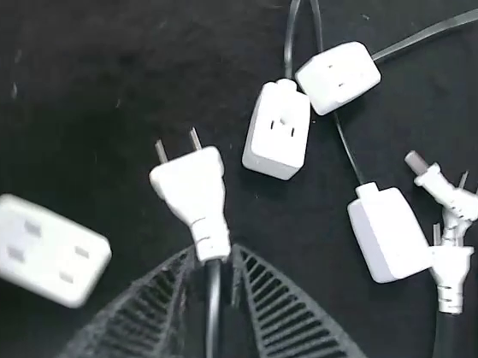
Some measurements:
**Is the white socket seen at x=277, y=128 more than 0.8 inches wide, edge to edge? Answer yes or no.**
yes

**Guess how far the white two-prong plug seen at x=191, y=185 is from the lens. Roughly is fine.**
I'd say 5 inches.

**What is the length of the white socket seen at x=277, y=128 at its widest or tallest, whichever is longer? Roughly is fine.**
Around 2 inches, longest side.

